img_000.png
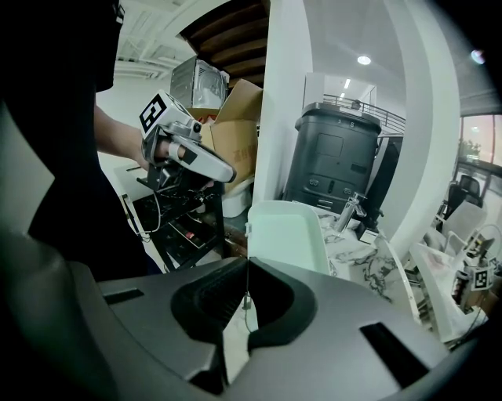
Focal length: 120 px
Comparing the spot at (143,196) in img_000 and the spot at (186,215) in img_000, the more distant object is the spot at (186,215) in img_000.
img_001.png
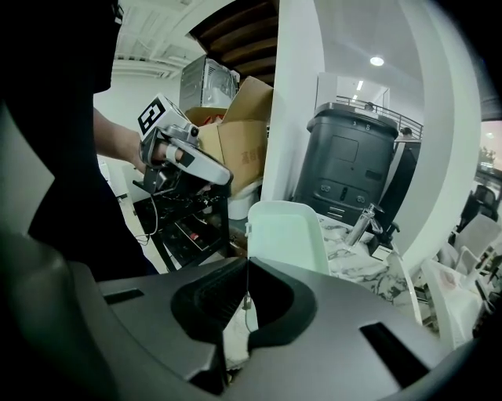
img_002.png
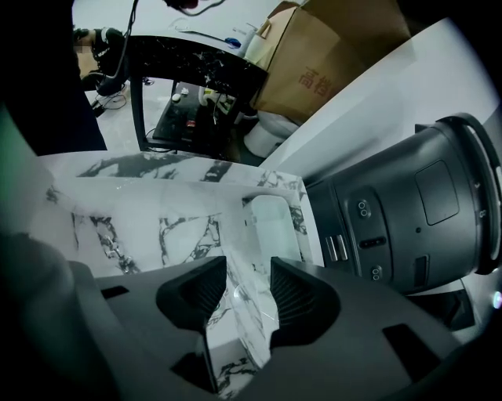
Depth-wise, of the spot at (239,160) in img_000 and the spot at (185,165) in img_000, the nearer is the spot at (185,165) in img_000.
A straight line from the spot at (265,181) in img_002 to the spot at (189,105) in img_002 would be 1.005 metres long.
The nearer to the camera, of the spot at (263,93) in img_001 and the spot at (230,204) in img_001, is the spot at (263,93) in img_001.
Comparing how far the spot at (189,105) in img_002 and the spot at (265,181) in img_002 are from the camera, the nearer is the spot at (265,181) in img_002.
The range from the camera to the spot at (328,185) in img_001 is 0.641 metres.
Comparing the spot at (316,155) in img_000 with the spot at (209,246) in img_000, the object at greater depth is the spot at (209,246) in img_000.
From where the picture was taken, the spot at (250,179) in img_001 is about 0.892 metres away.
